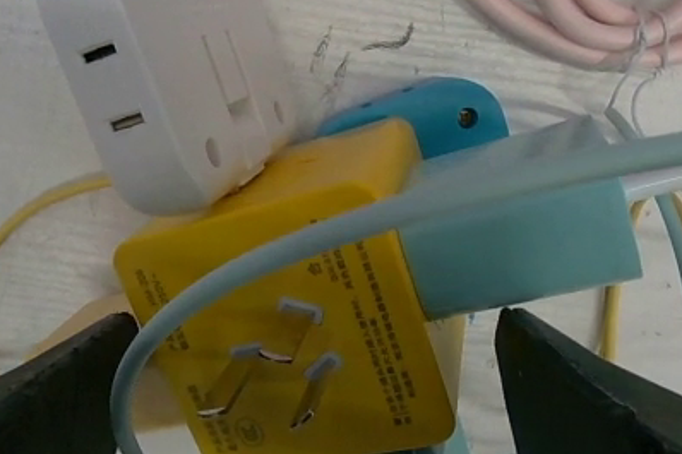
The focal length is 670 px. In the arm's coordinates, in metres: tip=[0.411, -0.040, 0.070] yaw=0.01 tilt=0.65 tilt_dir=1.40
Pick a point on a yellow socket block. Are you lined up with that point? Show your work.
Yellow socket block: at (307, 367)
Where the gripper would land if lowered straight down: (318, 319)
Gap right in the image ≈ -0.003 m
Gap up in the image ≈ -0.006 m
Image right, in the arm's axes = (cos(yaw), sin(yaw)) = (cos(0.01), sin(0.01)) = (1.000, 0.010)
Image up, in the arm's axes = (-sin(yaw), cos(yaw)) = (-0.010, 1.000)
Move = gap right × image right + gap up × image up = -0.003 × (1.000, 0.010) + (-0.006) × (-0.010, 1.000) = (-0.003, -0.006) m
Target = tip + move = (0.411, -0.040) + (-0.003, -0.006) = (0.408, -0.046) m
Distance to move = √((-0.003)² + (-0.006)²) = 0.007 m
Lined up (within 0.02 m)? 0.007 < 0.02, so yes
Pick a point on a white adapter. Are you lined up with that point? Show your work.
White adapter: at (151, 5)
Where the gripper would land if lowered straight down: (318, 319)
Gap right in the image ≈ -0.030 m
Gap up in the image ≈ 0.065 m
Image right, in the arm's axes = (cos(yaw), sin(yaw)) = (cos(0.01), sin(0.01)) = (1.000, 0.010)
Image up, in the arm's axes = (-sin(yaw), cos(yaw)) = (-0.010, 1.000)
Move = gap right × image right + gap up × image up = -0.030 × (1.000, 0.010) + 0.065 × (-0.010, 1.000) = (-0.031, 0.065) m
Target = tip + move = (0.411, -0.040) + (-0.031, 0.065) = (0.380, 0.025) m
Distance to move = √((-0.031)² + 0.065²) = 0.072 m
Lined up (within 0.02 m)? 0.072 ≥ 0.02, so no
